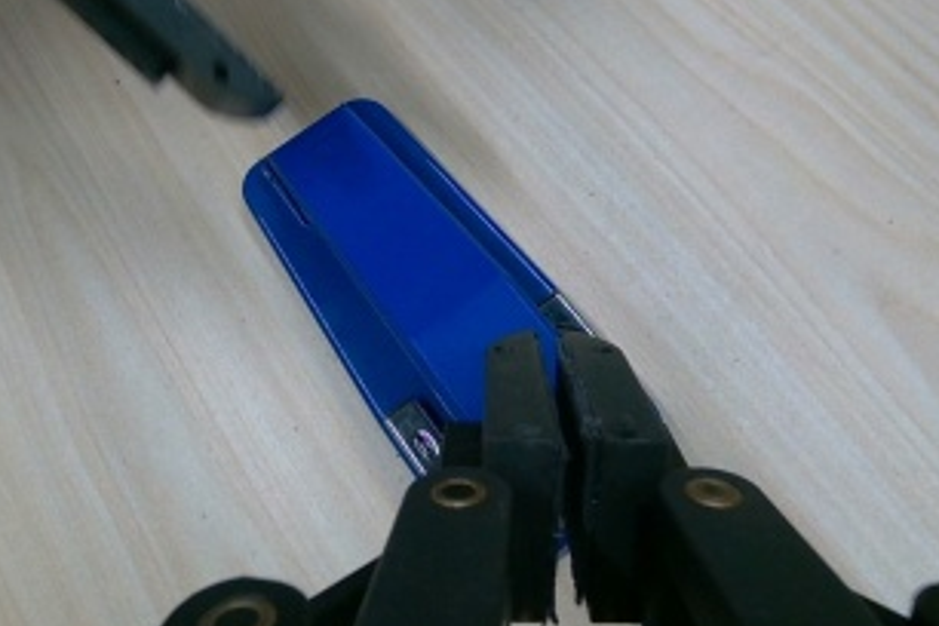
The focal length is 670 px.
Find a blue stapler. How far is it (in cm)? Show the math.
Location: (421, 286)
Edge pixels: (326, 331), (480, 209)
Apparent size = √((480 - 326)² + (331 - 209)²) = 196 px
Physical size ≈ 5.2 cm
Depth = focal length × physical size / apparent size = 670 × 5.2 / 196 = 17.8 cm
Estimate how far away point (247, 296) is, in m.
0.187
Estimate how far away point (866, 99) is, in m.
0.190
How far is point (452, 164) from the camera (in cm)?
19.3
